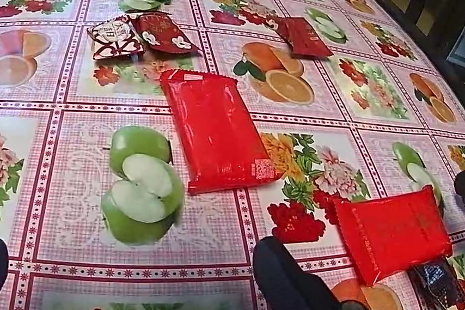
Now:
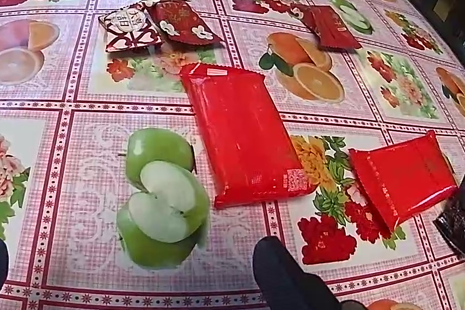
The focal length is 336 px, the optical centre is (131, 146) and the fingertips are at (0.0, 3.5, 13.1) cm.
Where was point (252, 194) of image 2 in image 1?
[223, 181]
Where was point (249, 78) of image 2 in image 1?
[223, 83]
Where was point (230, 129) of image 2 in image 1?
[203, 127]
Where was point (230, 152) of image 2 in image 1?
[204, 146]
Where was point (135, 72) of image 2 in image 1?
[120, 78]
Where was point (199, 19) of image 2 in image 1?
[179, 31]
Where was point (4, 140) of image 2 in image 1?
[0, 136]
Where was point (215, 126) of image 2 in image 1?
[191, 124]
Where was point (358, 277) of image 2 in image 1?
[327, 257]
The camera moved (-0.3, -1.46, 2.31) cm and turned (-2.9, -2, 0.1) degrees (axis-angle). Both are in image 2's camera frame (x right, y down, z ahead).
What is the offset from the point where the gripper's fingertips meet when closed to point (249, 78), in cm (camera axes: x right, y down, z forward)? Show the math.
Same point in image 1: (223, 83)
Lens distortion: small
With the camera's turn undone = (223, 83) rotated by (2.9, 2, -0.1) degrees = (237, 64)
Parallax in y = 64 - 78 = -14 px
Pixels from centre = 64 - 146 = -82 px
Depth = (focal length * move down - pixels from centre * move ahead) / parallax = (336 * (-1.46) - (-82) * 2.31) / (-14) = (-490.56 - (-189.42)) / (-14) = -301.14 / (-14) = 21.5 cm
Right of the camera ~ 8.1 cm
Down from the camera ~ -4.6 cm
From the fingertips = (right, down, depth) - fingertips = (8.1, -4.6, 21.5) - (0.0, 3.5, 13.1) = (8.1, -8.1, 8.4) cm
If I closed now, would that point be between the fingertips? no
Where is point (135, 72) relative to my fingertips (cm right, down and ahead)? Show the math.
Same point in image 1: (120, 78)
Lens distortion: small
With the camera's turn undone = (120, 78) rotated by (2.9, 2, -0.1) degrees = (132, 60)
Parallax in y = 60 - 72 = -12 px
Pixels from centre = 60 - 146 = -86 px
Depth = (focal length * move down - pixels from centre * move ahead) / parallax = (336 * (-1.46) - (-86) * 2.31) / (-12) = (-490.56 - (-198.66)) / (-12) = -291.9 / (-12) = 24.3 cm
Right of the camera = (x - centre x) * depth / focal length = (135 - 131) * 24.3 / 336 = 0.3 cm
Down from the camera = (y - centre y) * depth / focal length = (72 - 146) * 24.3 / 336 = -5.4 cm
From the fingertips = (right, down, depth) - fingertips = (0.3, -5.4, 24.3) - (0.0, 3.5, 13.1) = (0.3, -8.9, 11.2) cm
If I closed now, would that point be between the fingertips? no
